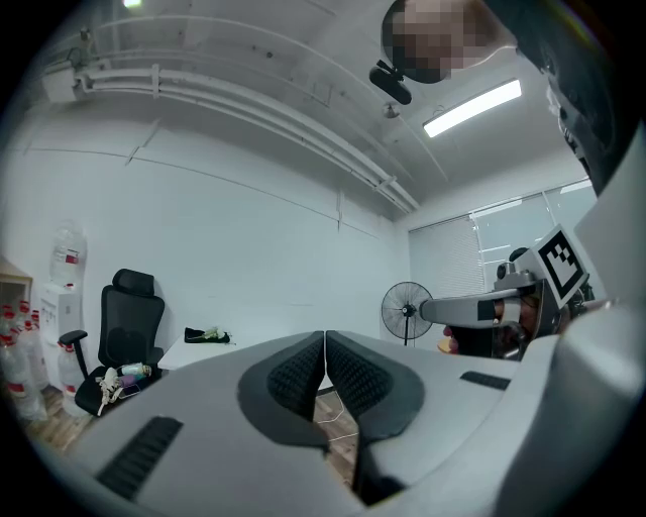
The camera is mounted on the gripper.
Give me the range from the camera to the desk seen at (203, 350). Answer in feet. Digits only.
2.3
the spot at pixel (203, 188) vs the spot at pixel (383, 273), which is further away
spot at pixel (383, 273)
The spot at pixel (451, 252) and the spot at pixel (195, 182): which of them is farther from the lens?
spot at pixel (451, 252)
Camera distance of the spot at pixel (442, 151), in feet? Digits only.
6.4
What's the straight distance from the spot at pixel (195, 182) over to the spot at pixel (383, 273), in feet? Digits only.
9.0
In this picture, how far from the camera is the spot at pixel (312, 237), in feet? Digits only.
5.7
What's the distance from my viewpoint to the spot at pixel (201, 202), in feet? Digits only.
3.6
